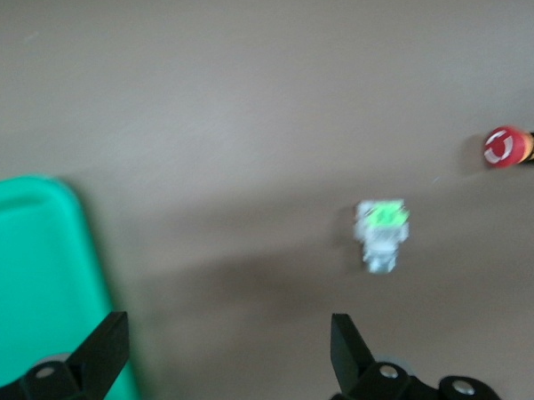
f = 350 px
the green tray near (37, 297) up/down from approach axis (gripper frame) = 47 millimeters down
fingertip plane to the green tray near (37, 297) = 142 millimeters
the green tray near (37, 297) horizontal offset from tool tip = 185 millimeters to the left
